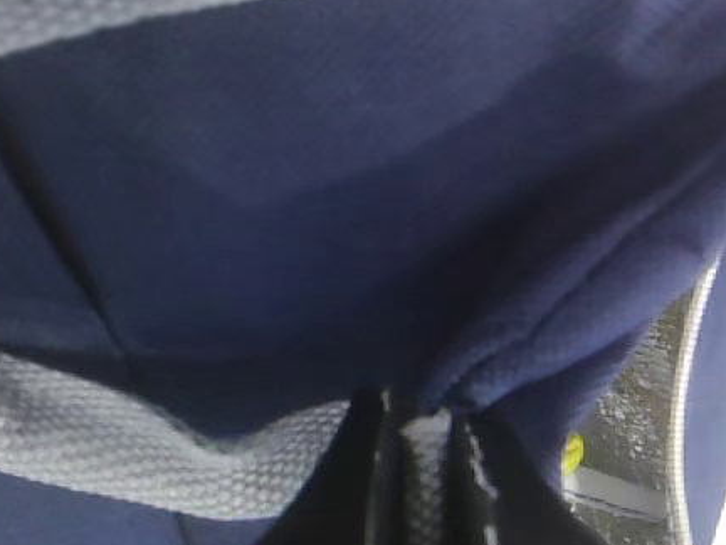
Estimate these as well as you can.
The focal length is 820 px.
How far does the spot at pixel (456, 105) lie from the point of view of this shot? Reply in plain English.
Around 12.0 centimeters.
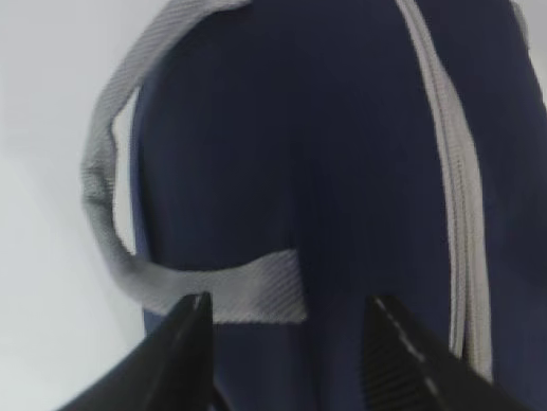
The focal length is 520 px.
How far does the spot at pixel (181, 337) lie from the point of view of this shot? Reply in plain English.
Around 9.5 centimeters.
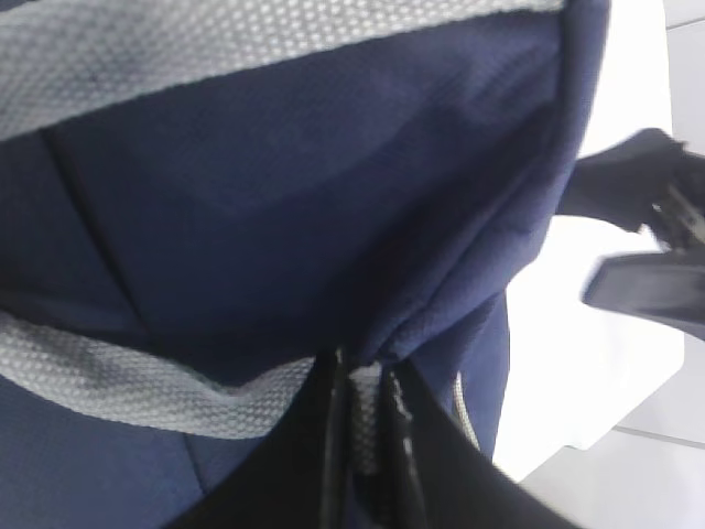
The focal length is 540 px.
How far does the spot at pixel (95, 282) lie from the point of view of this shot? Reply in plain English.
Around 11.3 centimeters.
